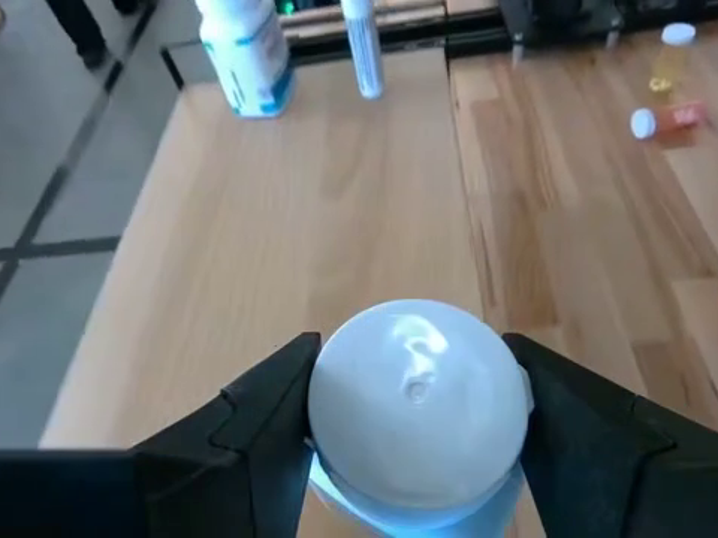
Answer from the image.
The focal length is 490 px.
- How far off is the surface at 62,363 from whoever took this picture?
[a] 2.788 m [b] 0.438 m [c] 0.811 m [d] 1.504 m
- [d]
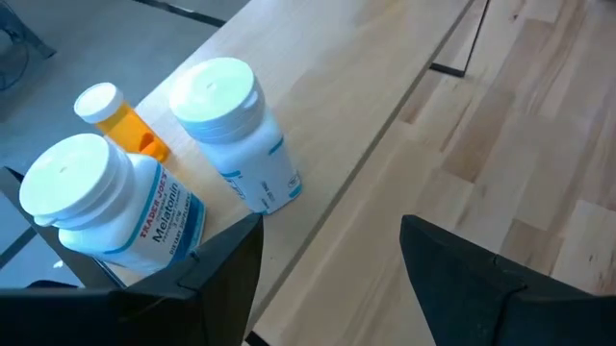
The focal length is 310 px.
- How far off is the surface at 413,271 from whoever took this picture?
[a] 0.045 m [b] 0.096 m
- [b]
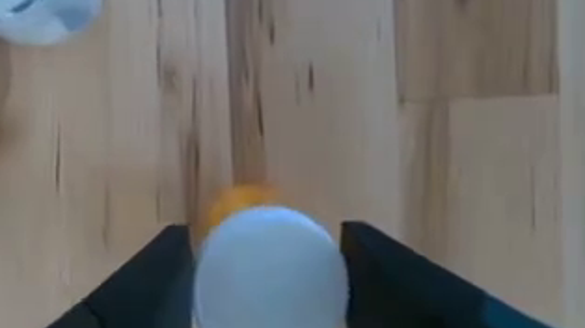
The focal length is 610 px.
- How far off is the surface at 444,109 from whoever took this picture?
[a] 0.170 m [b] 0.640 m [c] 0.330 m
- [a]
